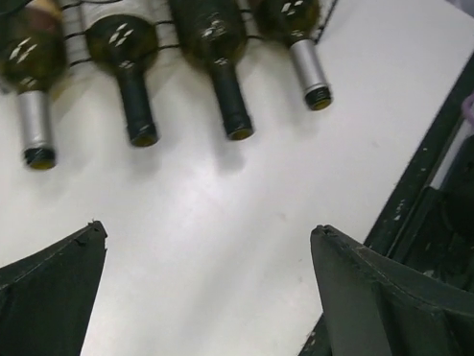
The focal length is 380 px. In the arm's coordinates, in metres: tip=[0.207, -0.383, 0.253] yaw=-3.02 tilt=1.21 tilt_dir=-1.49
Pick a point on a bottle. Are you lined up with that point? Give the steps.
Bottle: at (26, 50)
Spot straight below the gripper: (194, 283)
Offset right in the picture ≈ -0.163 m
Offset up in the picture ≈ 0.200 m
Picture right, in the arm's axes = (cos(yaw), sin(yaw)) = (cos(-3.02), sin(-3.02)) = (-0.993, -0.121)
Picture up, in the arm's axes = (-sin(yaw), cos(yaw)) = (0.121, -0.993)
Move = offset right × picture right + offset up × picture up = -0.163 × (-0.993, -0.121) + 0.200 × (0.121, -0.993) = (0.186, -0.179) m
Target = tip + move = (0.207, -0.383) + (0.186, -0.179) = (0.393, -0.562) m
Distance to move = √(0.186² + (-0.179)²) = 0.258 m
Lined up (within 0.02 m)? 0.258 ≥ 0.02, so no
